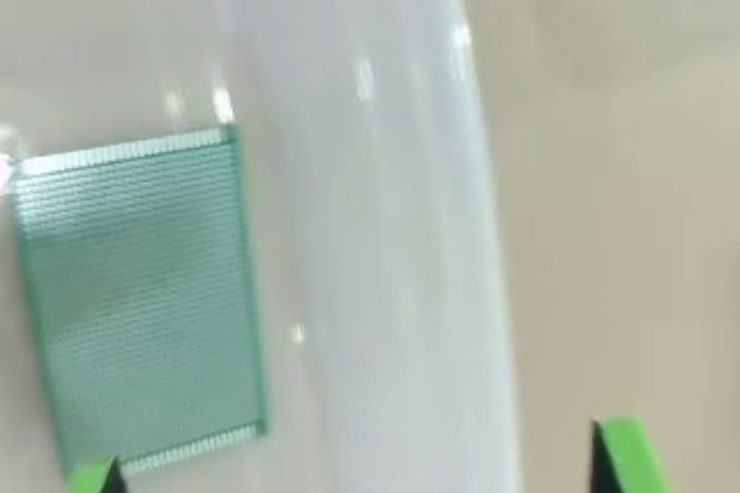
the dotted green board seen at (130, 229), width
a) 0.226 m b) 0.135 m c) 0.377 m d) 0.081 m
d) 0.081 m

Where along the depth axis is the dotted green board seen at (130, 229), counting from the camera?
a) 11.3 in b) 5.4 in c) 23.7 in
a) 11.3 in

